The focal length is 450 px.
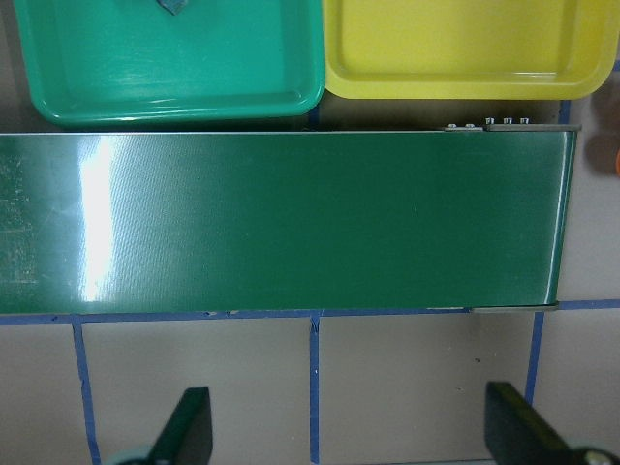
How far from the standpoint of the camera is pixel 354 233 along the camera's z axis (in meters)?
0.37

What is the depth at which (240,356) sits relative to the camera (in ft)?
1.55

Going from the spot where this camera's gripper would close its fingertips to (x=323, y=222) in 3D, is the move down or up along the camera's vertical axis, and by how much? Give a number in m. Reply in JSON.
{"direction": "up", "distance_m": 0.066}

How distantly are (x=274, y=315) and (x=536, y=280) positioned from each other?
0.25 meters

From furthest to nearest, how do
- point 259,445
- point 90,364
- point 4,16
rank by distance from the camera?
point 259,445 → point 90,364 → point 4,16

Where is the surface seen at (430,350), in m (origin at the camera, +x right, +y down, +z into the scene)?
(0.125, 0.125, 0.477)

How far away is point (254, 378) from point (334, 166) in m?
0.25

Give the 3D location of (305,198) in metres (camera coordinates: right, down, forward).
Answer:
(-0.005, -0.028, 0.365)

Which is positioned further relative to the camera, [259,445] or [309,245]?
[259,445]

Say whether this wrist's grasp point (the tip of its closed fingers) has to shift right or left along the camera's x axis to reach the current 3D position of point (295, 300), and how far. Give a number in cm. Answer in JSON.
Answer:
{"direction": "left", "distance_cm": 2.5}

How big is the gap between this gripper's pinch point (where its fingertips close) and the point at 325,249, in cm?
21.9

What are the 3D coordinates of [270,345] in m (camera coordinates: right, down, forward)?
(-0.043, 0.118, 0.471)

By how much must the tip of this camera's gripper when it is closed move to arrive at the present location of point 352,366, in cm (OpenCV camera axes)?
(3.1, 8.5, 31.9)

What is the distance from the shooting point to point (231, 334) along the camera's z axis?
467 mm

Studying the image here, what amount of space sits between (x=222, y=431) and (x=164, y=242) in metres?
0.25

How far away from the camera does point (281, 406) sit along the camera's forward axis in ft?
1.61

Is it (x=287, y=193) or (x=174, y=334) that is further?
(x=174, y=334)

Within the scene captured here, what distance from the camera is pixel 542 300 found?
1.278ft

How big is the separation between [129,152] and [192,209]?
0.213 feet

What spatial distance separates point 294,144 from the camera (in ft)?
1.16

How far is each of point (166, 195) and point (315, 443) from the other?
0.32m

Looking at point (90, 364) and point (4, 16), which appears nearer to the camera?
point (4, 16)

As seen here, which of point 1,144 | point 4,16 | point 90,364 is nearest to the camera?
point 1,144

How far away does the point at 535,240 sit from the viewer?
1.239ft

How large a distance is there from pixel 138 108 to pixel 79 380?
0.29 m

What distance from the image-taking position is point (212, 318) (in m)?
0.46

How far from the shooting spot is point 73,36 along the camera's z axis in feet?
1.28
